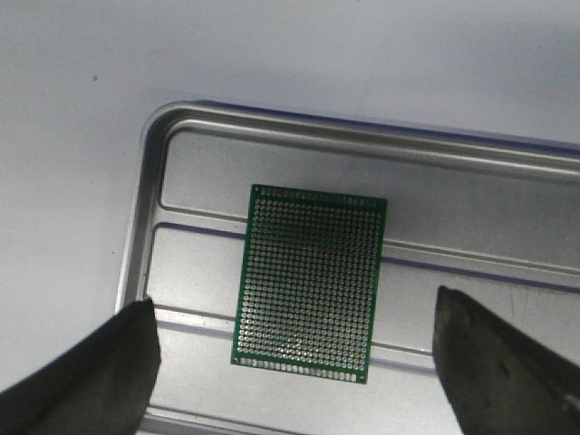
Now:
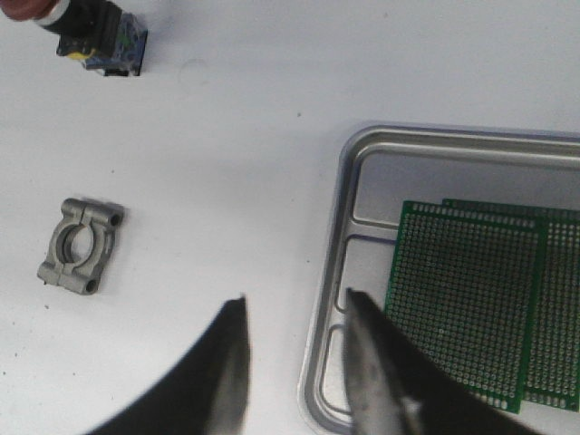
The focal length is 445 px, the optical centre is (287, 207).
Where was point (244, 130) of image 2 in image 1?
[26, 93]
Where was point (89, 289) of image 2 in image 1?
out of view
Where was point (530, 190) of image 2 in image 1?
[334, 176]
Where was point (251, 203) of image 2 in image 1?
[41, 185]
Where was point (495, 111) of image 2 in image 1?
[305, 91]
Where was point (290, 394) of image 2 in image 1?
hidden
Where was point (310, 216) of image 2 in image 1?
[113, 200]
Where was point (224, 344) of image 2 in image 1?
on the gripper
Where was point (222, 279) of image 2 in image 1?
[11, 275]
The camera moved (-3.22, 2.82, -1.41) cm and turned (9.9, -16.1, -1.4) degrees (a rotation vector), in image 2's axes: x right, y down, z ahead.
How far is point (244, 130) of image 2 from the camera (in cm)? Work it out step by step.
Match in image 1: (26, 93)
Lens distortion: small
Corrected for the turn = (26, 93) rotated by (-9.9, 16.1, 1.4) degrees = (180, 176)
Disparity in x = 180 - 244 = -64 px
Pixels from centre = 180 - 287 = -107 px
Depth = (focal length × move right - pixels from centre × move ahead) / disparity = (445 × (-3.22) - (-107) × (-1.41)) / (-64) = (-1432.9 - 150.87) / (-64) = -1583.77 / (-64) = 24.7 cm
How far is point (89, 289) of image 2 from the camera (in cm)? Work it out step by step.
Match in image 1: out of view, so can't triangulate
Estimated depth ≈ 26.3 cm
